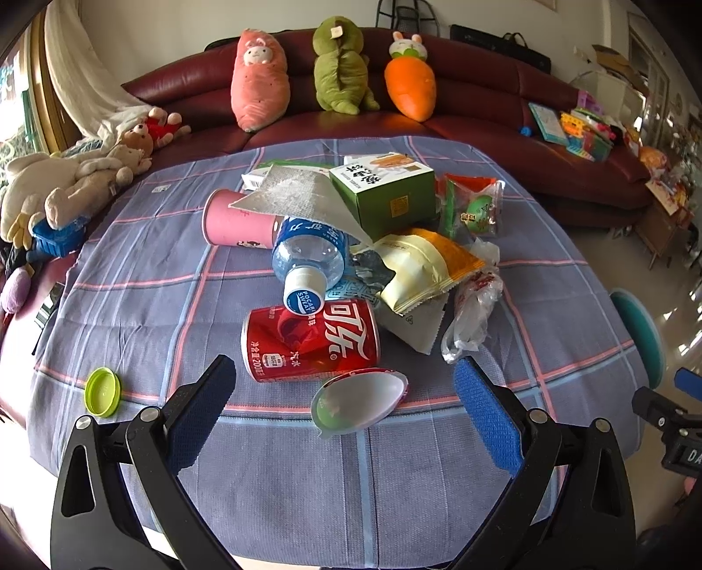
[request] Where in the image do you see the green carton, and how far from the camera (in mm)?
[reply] (x=386, y=193), 264mm
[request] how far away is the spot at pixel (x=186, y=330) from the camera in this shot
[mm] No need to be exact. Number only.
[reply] 239
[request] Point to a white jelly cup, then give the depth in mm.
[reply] (x=357, y=405), 179mm
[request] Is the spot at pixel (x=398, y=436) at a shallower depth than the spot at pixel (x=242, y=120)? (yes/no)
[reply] yes
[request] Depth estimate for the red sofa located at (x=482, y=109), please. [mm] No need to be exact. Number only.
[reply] 1051
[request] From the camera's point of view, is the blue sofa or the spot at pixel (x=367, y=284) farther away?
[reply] blue sofa not found
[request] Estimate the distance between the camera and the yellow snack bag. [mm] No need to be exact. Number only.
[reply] 209
